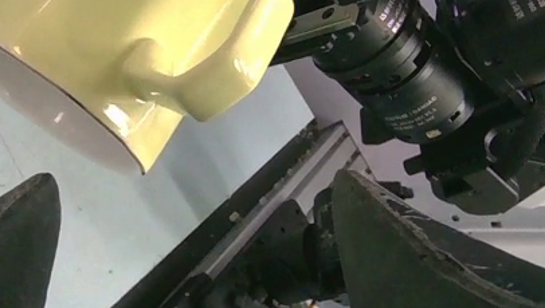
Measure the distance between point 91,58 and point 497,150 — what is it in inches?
9.67

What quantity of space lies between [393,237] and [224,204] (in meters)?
0.461

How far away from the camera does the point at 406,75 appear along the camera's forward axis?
287mm

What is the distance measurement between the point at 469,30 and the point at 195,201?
0.312 metres

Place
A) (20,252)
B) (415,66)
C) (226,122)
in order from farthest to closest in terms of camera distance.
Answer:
(226,122)
(415,66)
(20,252)

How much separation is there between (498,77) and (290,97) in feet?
1.519

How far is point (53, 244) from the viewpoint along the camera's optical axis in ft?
0.453

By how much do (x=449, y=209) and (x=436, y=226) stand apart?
0.353 m

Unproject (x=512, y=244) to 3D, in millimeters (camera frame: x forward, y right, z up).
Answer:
(461, 176, -67)

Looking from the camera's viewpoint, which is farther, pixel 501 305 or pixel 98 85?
pixel 98 85

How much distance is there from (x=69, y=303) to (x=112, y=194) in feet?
0.313

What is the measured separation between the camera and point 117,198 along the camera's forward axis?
17.78 inches

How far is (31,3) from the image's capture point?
0.485 ft

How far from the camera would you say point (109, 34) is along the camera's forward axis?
154mm

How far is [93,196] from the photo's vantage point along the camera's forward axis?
43.3cm

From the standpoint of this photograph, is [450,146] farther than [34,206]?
Yes

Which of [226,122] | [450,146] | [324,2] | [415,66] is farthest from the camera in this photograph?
[226,122]

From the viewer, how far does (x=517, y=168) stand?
332 millimetres

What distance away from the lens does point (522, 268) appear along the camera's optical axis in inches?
3.64

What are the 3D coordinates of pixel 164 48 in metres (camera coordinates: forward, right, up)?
(0.161, -0.031, 0.030)

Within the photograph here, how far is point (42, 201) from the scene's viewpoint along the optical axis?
0.127m

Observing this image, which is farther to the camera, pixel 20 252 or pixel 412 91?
pixel 412 91

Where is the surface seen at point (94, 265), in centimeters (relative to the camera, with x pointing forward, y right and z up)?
(41.1, -13.0, -8.1)
